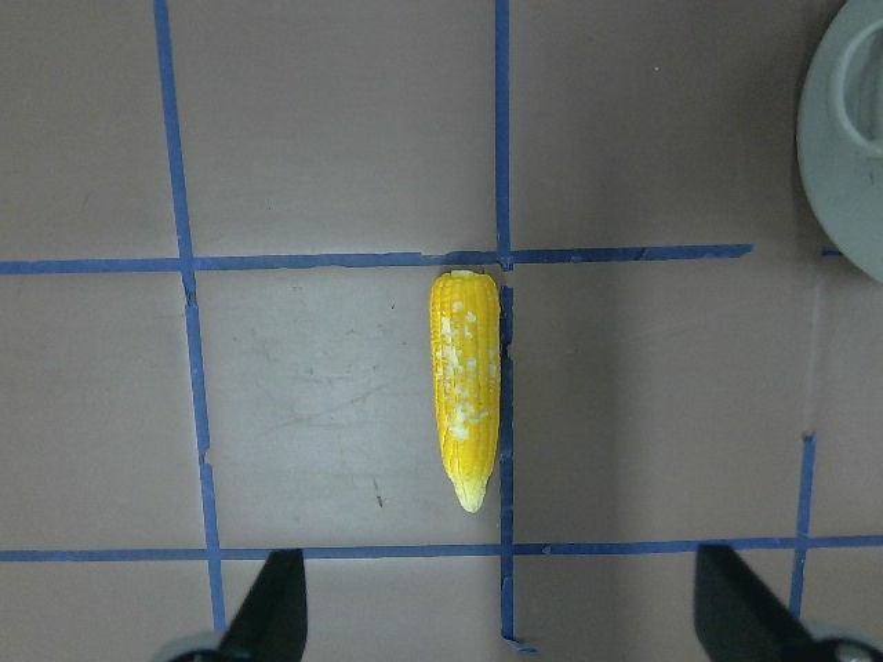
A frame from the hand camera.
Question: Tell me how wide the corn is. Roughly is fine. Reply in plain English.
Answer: It measures about 4 cm.

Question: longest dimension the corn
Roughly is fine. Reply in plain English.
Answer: Around 18 cm, longest side.

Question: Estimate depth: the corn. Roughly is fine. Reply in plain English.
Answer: About 43 cm from the camera.

